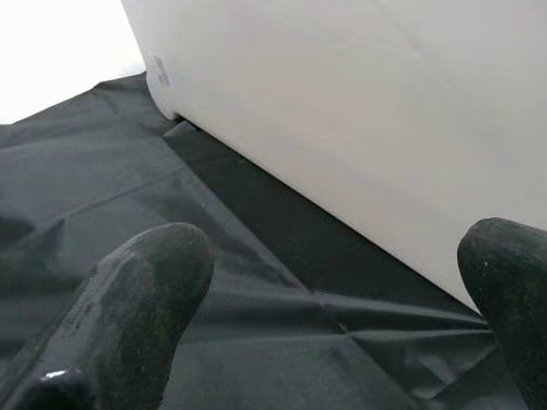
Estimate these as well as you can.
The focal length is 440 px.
Ranking pixel column 238, row 173 and pixel column 353, row 323 by depth, the farther comes out as pixel column 238, row 173.
Ranking pixel column 312, row 273 and pixel column 163, row 214 by depth, the farther comes out as pixel column 163, row 214.
Ranking pixel column 512, row 339 and pixel column 342, row 375 by depth, the farther comes out as pixel column 342, row 375.
The range from the camera to pixel column 207, row 275 is 9.6 centimeters.
